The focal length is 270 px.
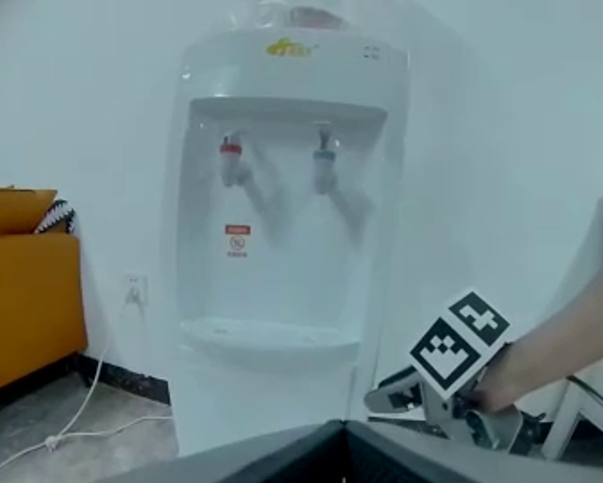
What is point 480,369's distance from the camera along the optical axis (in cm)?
20.9

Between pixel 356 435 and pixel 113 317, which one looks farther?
pixel 113 317

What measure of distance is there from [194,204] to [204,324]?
15.8cm

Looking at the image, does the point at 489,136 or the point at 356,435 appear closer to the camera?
the point at 356,435

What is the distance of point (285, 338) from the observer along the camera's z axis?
0.317 meters

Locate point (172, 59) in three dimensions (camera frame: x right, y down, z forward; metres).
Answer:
(-0.376, -0.530, 0.698)

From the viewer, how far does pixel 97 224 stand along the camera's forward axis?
0.763m

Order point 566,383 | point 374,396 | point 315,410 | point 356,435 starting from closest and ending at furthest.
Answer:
point 356,435
point 374,396
point 315,410
point 566,383

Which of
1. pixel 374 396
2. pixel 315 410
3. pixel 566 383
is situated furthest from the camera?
pixel 566 383

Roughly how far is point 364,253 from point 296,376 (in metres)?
0.189

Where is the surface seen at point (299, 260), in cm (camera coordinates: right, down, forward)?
(-0.3, 2.4, 35.3)

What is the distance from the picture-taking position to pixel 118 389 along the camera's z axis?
2.588 ft

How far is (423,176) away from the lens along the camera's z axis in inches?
23.56

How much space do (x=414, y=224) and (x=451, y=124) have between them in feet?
0.877

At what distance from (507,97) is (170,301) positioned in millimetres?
856

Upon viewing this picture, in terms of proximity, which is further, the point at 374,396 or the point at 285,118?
the point at 285,118

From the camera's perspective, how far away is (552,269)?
1.783 feet

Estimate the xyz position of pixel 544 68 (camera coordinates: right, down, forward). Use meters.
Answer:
(0.643, -0.514, 0.522)

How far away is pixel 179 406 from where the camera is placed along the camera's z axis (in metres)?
0.355

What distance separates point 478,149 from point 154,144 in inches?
33.28

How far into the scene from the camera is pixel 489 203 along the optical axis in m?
0.573

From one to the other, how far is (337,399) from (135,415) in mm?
735

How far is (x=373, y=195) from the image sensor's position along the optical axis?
0.322 meters
